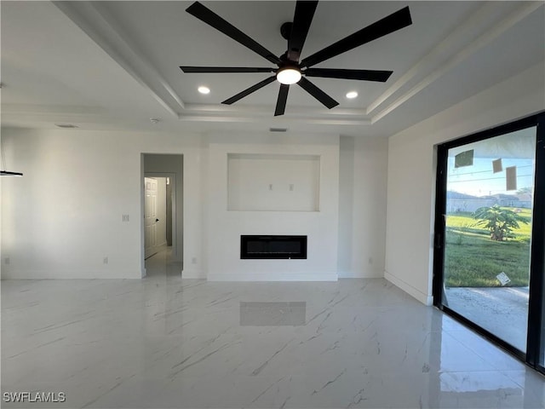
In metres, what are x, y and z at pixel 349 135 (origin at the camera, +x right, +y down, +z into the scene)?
(1.41, -1.26, 4.72)

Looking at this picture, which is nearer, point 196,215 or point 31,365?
point 31,365

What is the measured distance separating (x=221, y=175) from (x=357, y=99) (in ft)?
8.11

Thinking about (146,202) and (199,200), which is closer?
(199,200)

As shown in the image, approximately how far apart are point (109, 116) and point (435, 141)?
15.1ft

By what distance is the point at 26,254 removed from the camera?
14.9 ft

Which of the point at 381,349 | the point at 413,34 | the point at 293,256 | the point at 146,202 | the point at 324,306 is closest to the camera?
the point at 413,34

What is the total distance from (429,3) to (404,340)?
9.74ft

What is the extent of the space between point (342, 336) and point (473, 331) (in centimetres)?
155

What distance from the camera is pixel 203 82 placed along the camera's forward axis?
293cm

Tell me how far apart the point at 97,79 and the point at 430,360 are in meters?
4.15

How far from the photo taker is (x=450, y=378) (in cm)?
215

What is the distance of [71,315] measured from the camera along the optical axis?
317 centimetres

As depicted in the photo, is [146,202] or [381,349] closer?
[381,349]

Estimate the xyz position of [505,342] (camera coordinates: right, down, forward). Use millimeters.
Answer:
(2349, 1396, 2602)

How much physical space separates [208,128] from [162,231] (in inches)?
169

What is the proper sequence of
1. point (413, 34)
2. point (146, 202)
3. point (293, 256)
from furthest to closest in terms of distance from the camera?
point (146, 202), point (293, 256), point (413, 34)

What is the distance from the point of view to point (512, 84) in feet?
7.90

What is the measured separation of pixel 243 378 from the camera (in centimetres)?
211

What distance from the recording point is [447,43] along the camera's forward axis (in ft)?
6.86

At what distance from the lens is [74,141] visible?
458 centimetres

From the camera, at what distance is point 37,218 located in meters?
4.56

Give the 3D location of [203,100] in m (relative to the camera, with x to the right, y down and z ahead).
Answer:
(-0.95, -1.41, 3.51)
